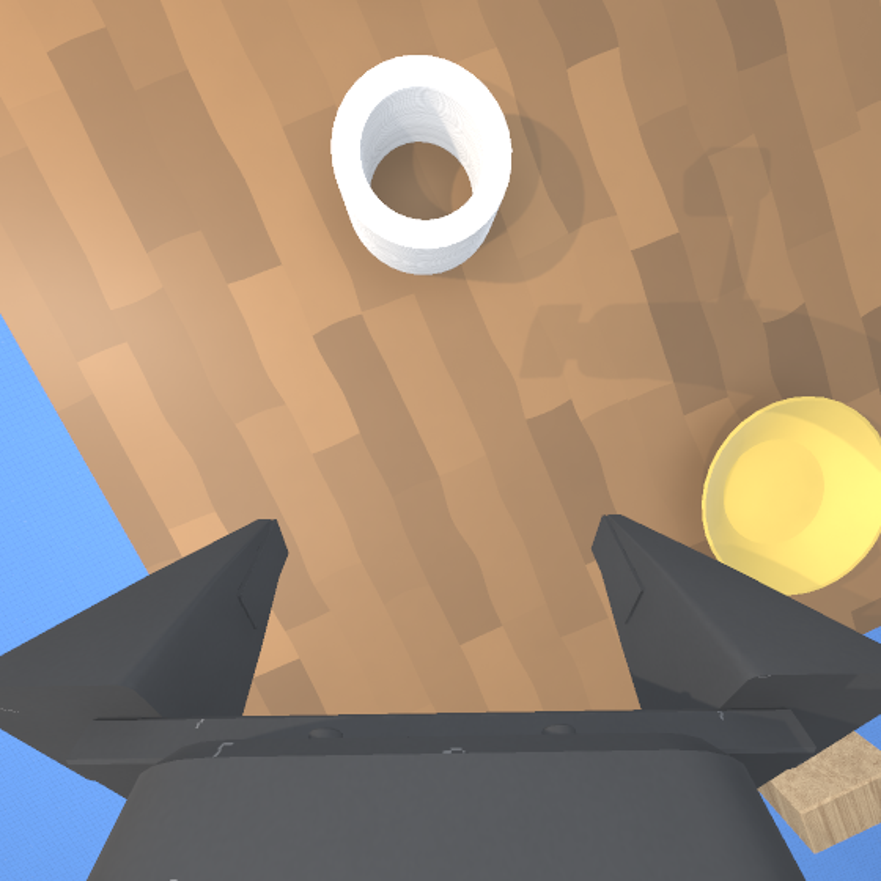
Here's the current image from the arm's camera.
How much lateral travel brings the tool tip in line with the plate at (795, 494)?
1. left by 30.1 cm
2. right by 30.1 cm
2
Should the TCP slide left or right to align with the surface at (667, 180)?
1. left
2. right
2
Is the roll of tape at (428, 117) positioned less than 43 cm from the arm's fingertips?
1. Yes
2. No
1
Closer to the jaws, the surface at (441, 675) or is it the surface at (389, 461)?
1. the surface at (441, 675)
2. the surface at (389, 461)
2
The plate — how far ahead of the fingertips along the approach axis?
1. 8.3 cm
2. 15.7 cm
2
